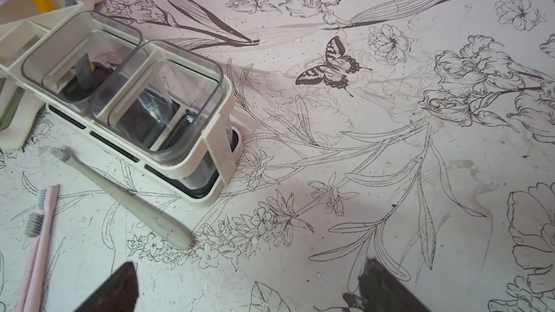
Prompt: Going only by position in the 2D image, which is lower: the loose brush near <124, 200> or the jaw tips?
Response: The jaw tips.

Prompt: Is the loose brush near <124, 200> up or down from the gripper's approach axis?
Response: Down.

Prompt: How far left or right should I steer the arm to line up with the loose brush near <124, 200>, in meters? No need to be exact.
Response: Left 0.12 m.

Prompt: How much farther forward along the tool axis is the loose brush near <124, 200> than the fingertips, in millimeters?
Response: 135 mm.

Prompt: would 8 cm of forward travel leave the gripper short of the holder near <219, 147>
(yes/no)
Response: Yes.

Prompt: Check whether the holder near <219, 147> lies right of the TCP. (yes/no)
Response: No.

